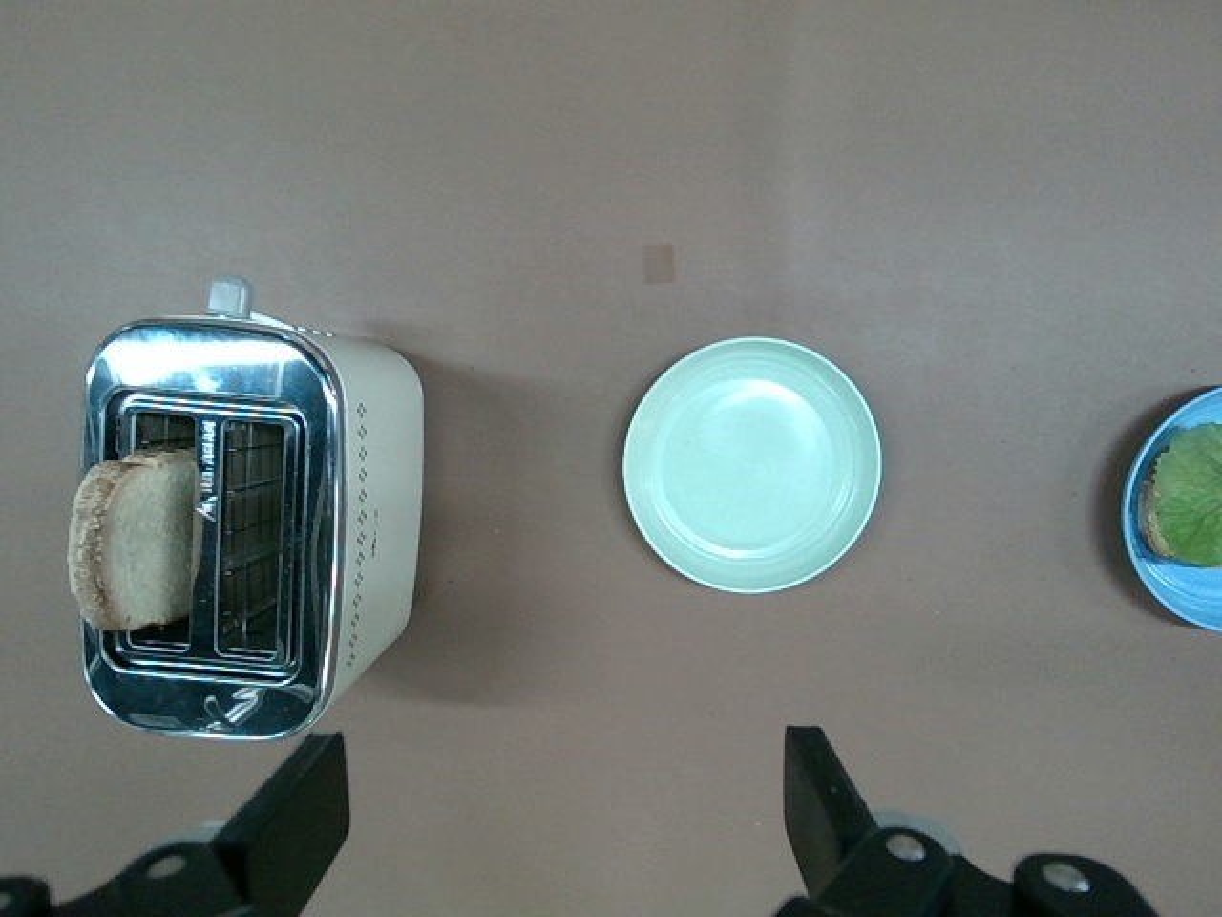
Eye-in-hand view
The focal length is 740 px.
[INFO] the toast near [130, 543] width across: 0.070 metres
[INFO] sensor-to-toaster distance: 0.464 metres
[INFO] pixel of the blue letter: no blue letter in this image
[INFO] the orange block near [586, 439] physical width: not in the image
